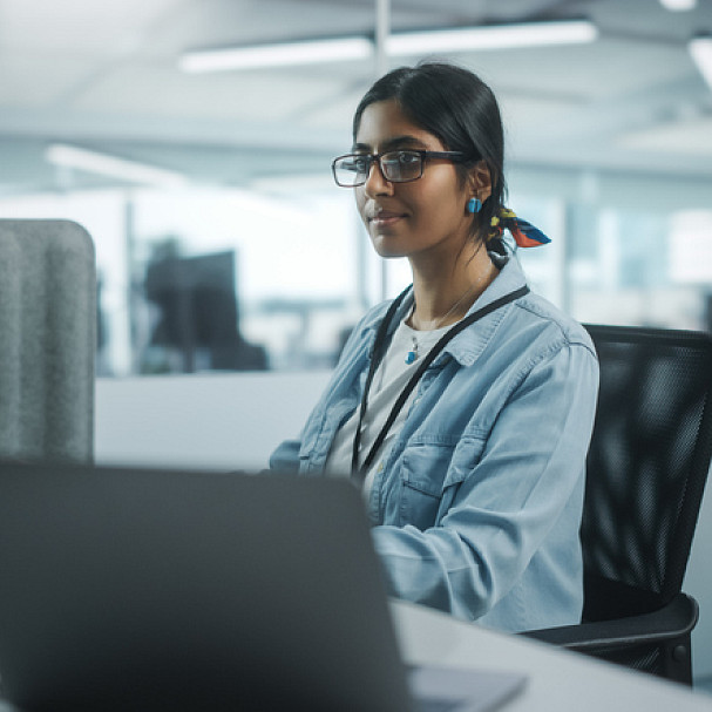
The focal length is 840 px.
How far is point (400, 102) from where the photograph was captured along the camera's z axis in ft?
4.26

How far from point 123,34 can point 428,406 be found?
2349mm

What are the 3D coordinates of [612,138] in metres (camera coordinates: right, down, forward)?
(1.66, -1.40, 5.41)

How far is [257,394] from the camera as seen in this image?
254cm

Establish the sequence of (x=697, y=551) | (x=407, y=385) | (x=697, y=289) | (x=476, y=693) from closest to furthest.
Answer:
(x=476, y=693) < (x=407, y=385) < (x=697, y=551) < (x=697, y=289)

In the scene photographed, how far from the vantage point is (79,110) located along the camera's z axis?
2943mm

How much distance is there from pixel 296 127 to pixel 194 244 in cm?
108

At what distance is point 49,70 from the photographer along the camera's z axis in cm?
295

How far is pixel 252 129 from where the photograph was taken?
343cm

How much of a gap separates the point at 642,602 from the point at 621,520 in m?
0.12

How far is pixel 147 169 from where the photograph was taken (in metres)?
3.03

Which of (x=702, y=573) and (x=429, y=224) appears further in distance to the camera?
(x=702, y=573)

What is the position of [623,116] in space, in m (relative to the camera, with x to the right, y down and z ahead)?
(1.68, -1.50, 5.27)

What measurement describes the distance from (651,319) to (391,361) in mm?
3826

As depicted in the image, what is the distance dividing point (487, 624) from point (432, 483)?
197 mm

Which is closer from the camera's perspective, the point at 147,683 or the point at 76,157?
the point at 147,683

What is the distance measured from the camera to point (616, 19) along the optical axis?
153 inches

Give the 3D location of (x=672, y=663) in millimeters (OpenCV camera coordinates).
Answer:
(400, 388, 1061)

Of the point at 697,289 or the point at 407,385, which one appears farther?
the point at 697,289

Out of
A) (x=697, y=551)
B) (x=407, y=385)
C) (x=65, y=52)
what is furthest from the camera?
(x=65, y=52)

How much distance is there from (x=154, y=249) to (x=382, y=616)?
2.69m

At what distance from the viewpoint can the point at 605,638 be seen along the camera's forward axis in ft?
3.24

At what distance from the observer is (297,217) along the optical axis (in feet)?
10.4
